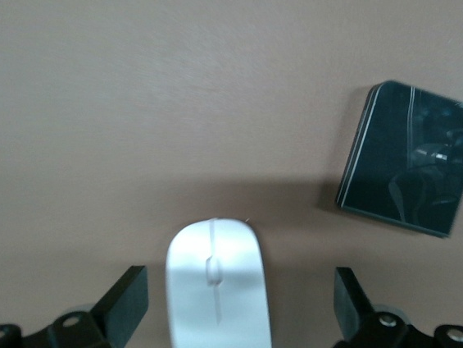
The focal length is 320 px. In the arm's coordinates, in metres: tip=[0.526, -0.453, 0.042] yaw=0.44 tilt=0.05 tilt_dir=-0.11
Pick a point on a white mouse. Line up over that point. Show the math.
White mouse: pixel (215, 288)
Where the gripper would land: (242, 249)
Error right in the picture ≈ -0.016 m
Error up in the picture ≈ -0.022 m
Picture right, in the arm's axes = (cos(yaw), sin(yaw)) = (cos(0.44), sin(0.44)) = (0.905, 0.426)
Picture up, in the arm's axes = (-sin(yaw), cos(yaw)) = (-0.426, 0.905)
Move = error right × picture right + error up × picture up = -0.016 × (0.905, 0.426) + (-0.022) × (-0.426, 0.905) = (-0.005, -0.027) m
Target = tip + move = (0.526, -0.453) + (-0.005, -0.027) = (0.521, -0.480) m
Distance to move = √((-0.005)² + (-0.027)²) = 0.027 m
Lined up already (within 0.02 m)? 0.027 ≥ 0.02, so no
